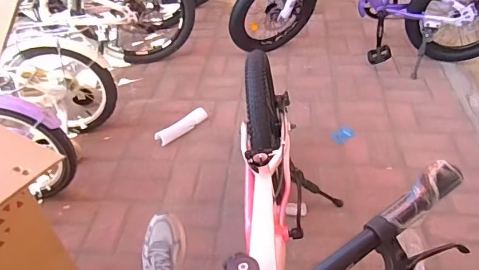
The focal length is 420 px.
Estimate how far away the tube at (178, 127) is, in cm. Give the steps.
Edge pixels: (156, 140), (205, 110)
Physical size ≈ 21.8 cm
Size in pixels = sqrt((205 - 156)^2 + (140 - 110)^2) = 57 px
Distance from the camera = focal length * physical size / size in pixels = 420 * 21.8 / 57 = 160.6 cm
